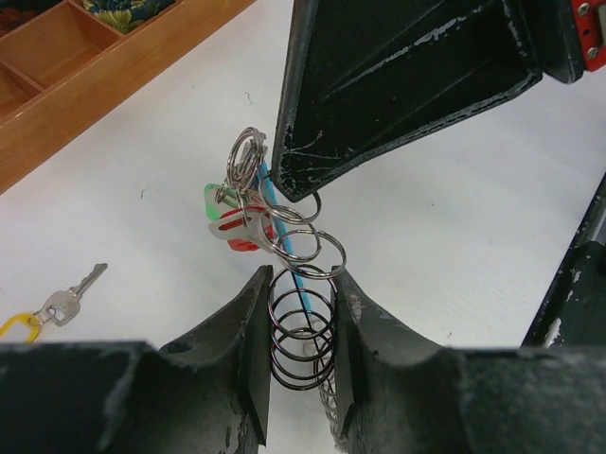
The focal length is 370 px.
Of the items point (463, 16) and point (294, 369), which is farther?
point (294, 369)

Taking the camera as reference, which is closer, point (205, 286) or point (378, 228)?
point (205, 286)

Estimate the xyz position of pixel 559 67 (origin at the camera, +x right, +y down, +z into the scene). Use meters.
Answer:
(0.056, -0.035, 0.081)

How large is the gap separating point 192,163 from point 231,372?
289mm

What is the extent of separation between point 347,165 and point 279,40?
1.098 feet

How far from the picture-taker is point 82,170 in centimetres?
32.0

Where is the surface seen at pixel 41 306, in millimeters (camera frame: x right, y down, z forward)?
(-196, 59, 267)

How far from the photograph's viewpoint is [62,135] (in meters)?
0.323

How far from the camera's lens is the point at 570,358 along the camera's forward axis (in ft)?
0.107

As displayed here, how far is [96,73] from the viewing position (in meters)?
0.316

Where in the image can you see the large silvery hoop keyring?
(285,241)

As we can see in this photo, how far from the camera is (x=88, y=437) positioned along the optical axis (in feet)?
0.095

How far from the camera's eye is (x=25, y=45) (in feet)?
1.105

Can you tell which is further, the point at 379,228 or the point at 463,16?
the point at 379,228

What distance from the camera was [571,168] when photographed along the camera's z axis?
0.327m

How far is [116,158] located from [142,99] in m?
0.070

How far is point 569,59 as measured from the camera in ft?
0.252

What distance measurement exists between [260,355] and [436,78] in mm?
87
